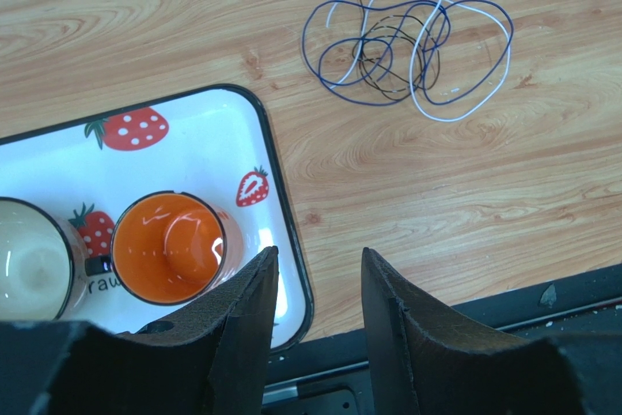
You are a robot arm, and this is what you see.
### Sweeping your eyes across the image from left to right, which do you reach first, the cream cup at column 4, row 259 or the orange cup at column 168, row 246?
the cream cup

### Knock the orange cup at column 168, row 246 into the cream cup at column 4, row 259: which way does the cream cup at column 4, row 259 go on camera, left or right?
left

### Were the photo reflected across its vertical midline, where would the white strawberry tray at column 207, row 121 end up, left or right?
right

